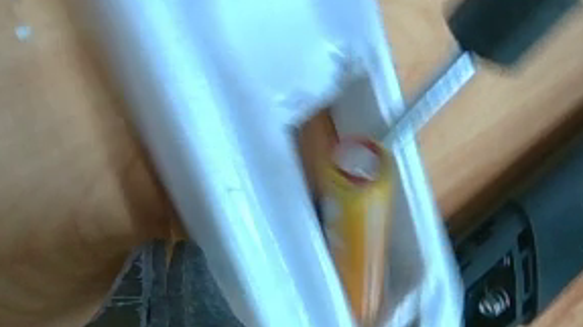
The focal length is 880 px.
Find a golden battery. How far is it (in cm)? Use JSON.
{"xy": [356, 187], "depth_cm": 15.7}
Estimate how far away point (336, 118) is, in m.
0.16
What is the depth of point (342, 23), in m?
0.15
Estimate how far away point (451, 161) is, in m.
0.21
